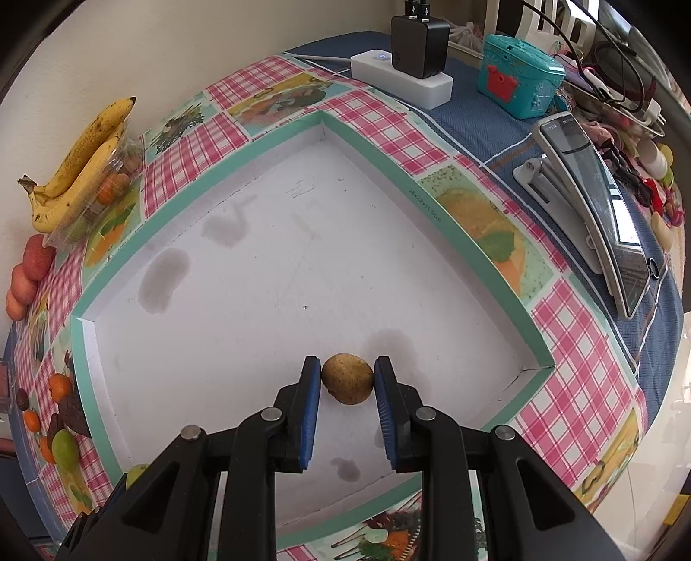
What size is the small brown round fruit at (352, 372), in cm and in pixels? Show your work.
Actual size ~ 2.2 cm
Endpoints: (332, 395), (363, 360)
Size in pixels = sqrt((363 - 332)**2 + (395 - 360)**2) = 47 px
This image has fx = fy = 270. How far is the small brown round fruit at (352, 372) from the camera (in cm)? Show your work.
Distance from the camera = focal length * actual size / size in pixels = 270 * 2.2 / 47 = 12.6 cm
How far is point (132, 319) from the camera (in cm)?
16.4
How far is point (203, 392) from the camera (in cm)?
14.2
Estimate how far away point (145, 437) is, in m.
0.136
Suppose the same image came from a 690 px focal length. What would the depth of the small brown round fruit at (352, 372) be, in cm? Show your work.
Distance from the camera = focal length * actual size / size in pixels = 690 * 2.2 / 47 = 32.3 cm
